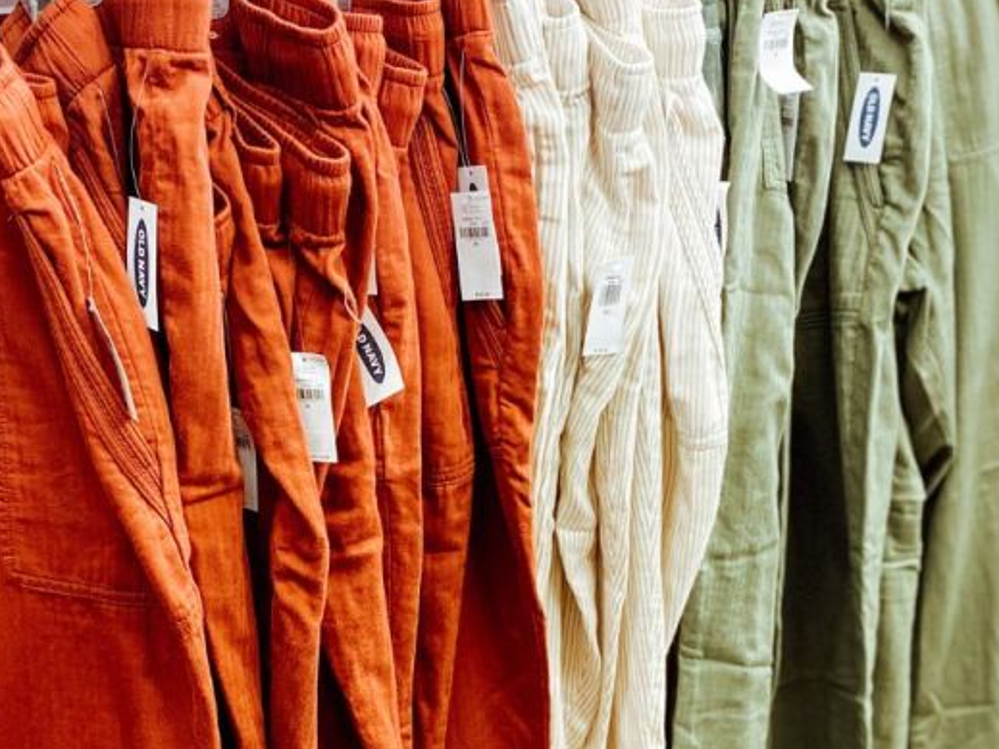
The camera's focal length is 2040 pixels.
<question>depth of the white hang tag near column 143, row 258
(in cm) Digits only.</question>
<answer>150.8</answer>
